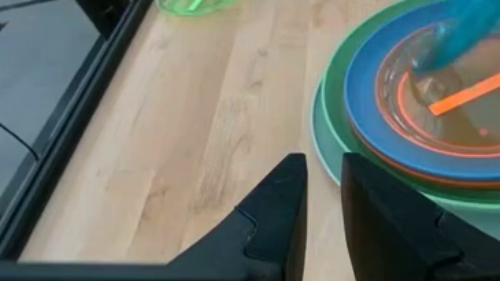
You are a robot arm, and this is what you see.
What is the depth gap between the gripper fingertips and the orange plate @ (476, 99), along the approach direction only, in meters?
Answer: 0.243
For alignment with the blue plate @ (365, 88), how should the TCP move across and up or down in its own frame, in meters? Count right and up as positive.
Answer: (0.057, -0.062)
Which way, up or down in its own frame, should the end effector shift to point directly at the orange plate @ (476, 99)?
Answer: down
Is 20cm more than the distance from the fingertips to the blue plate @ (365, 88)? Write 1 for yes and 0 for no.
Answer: 0
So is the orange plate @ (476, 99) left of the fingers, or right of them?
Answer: right
